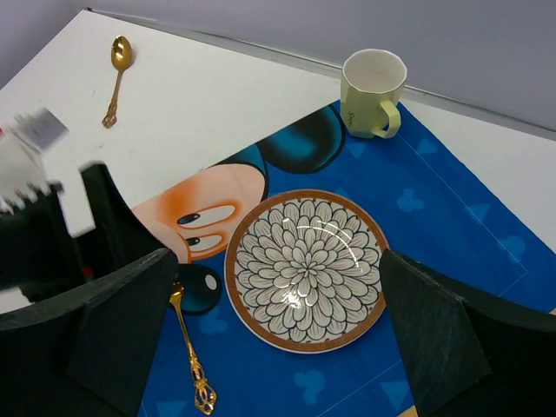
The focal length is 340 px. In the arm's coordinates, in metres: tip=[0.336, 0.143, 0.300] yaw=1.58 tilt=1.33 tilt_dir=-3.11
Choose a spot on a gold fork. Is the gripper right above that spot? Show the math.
Gold fork: pixel (194, 364)
Where the gripper would land: (298, 334)
Gap right in the image ≈ -0.126 m
Gap up in the image ≈ -0.033 m
Image right, in the arm's axes = (cos(yaw), sin(yaw)) = (cos(1.58), sin(1.58)) = (-0.009, 1.000)
Image up, in the arm's axes = (-sin(yaw), cos(yaw)) = (-1.000, -0.009)
Move = gap right × image right + gap up × image up = -0.126 × (-0.009, 1.000) + (-0.033) × (-1.000, -0.009) = (0.034, -0.126) m
New position = tip + move = (0.336, 0.143) + (0.034, -0.126) = (0.370, 0.017) m
Distance to move = √(0.034² + (-0.126)²) = 0.131 m
Lined up (within 0.02 m)? 0.131 ≥ 0.02, so no
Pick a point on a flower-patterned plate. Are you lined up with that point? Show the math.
Flower-patterned plate: pixel (305, 269)
Where the gripper would land: (298, 334)
Gap right in the image ≈ 0.011 m
Gap up in the image ≈ 0.080 m
Image right, in the arm's axes = (cos(yaw), sin(yaw)) = (cos(1.58), sin(1.58)) = (-0.009, 1.000)
Image up, in the arm's axes = (-sin(yaw), cos(yaw)) = (-1.000, -0.009)
Move = gap right × image right + gap up × image up = 0.011 × (-0.009, 1.000) + 0.080 × (-1.000, -0.009) = (-0.080, 0.010) m
New position = tip + move = (0.336, 0.143) + (-0.080, 0.010) = (0.256, 0.153) m
Distance to move = √((-0.080)² + 0.010²) = 0.081 m
Lined up (within 0.02 m)? 0.081 ≥ 0.02, so no
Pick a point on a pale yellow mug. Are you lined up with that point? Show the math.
Pale yellow mug: pixel (373, 82)
Where the gripper would land: (298, 334)
Gap right in the image ≈ 0.115 m
Gap up in the image ≈ 0.318 m
Image right, in the arm's axes = (cos(yaw), sin(yaw)) = (cos(1.58), sin(1.58)) = (-0.009, 1.000)
Image up, in the arm's axes = (-sin(yaw), cos(yaw)) = (-1.000, -0.009)
Move = gap right × image right + gap up × image up = 0.115 × (-0.009, 1.000) + 0.318 × (-1.000, -0.009) = (-0.319, 0.112) m
New position = tip + move = (0.336, 0.143) + (-0.319, 0.112) = (0.017, 0.255) m
Distance to move = √((-0.319)² + 0.112²) = 0.338 m
Lined up (within 0.02 m)? 0.338 ≥ 0.02, so no
